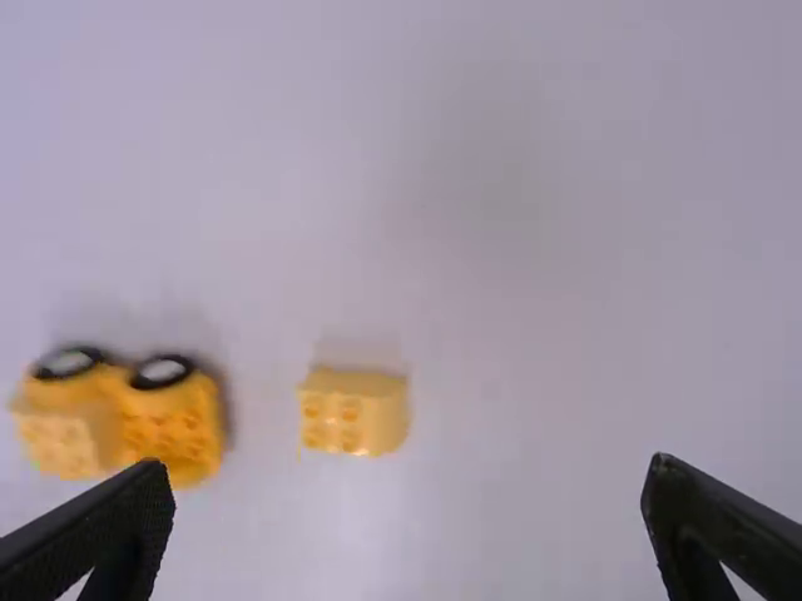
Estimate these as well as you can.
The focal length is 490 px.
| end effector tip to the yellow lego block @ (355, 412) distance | 120 mm |
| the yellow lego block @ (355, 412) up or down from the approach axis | down |
